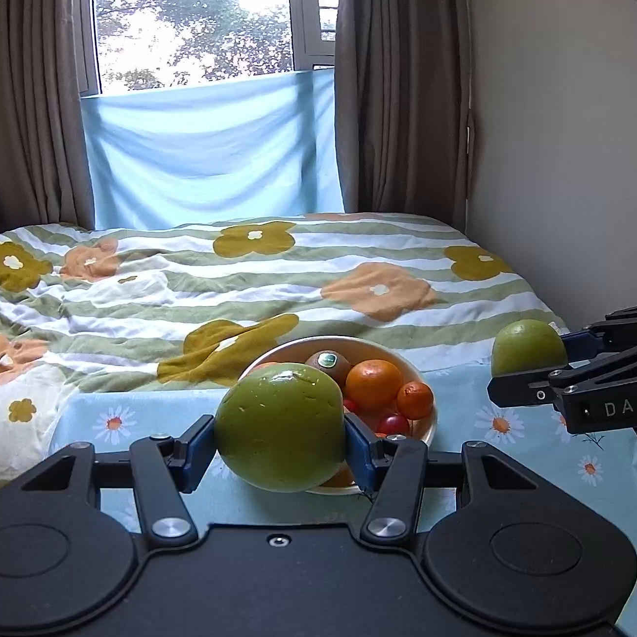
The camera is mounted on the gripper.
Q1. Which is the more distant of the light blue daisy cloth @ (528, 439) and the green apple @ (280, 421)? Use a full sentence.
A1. In terms of distance to the camera, between the light blue daisy cloth @ (528, 439) and the green apple @ (280, 421) the larger belongs to the light blue daisy cloth.

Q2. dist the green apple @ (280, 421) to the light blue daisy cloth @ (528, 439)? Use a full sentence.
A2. A straight line from the green apple @ (280, 421) to the light blue daisy cloth @ (528, 439) would be 34.1 centimeters long.

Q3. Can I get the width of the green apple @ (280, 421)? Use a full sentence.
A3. The width across the green apple @ (280, 421) works out to 4.7 centimeters.

